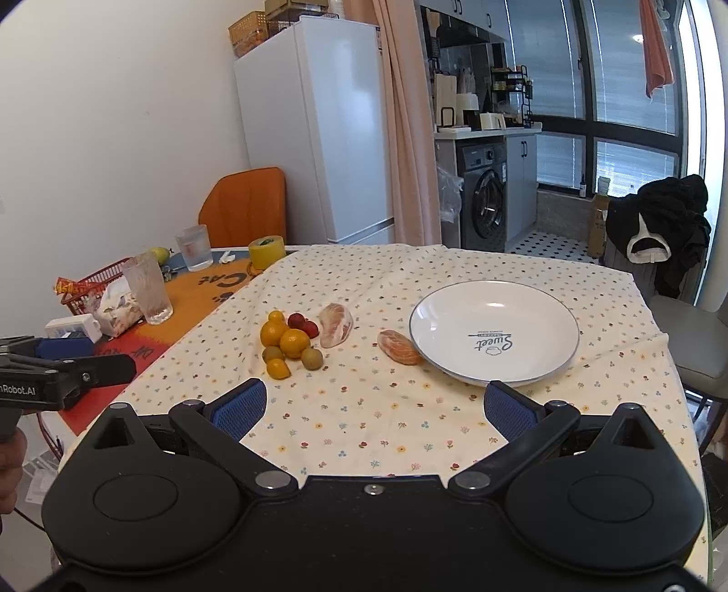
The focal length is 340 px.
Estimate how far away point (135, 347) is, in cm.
48.8
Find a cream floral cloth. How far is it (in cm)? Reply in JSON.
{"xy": [365, 414], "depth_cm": 33.5}
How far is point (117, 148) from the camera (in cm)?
94.8
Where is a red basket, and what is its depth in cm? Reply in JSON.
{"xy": [84, 301], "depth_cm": 53.6}
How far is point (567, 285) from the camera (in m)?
0.502
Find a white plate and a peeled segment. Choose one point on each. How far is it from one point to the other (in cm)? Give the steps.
White plate: pixel (481, 331), depth ≈ 42.1 cm
Peeled segment: pixel (337, 321), depth ≈ 45.8 cm
Offset across the image ≈ 18.8 cm
Depth offset = 45.8 - 42.1 = 3.7 cm
Distance = √(offset across the image² + depth offset²) = √(18.8² + 3.7²) = 19.2 cm
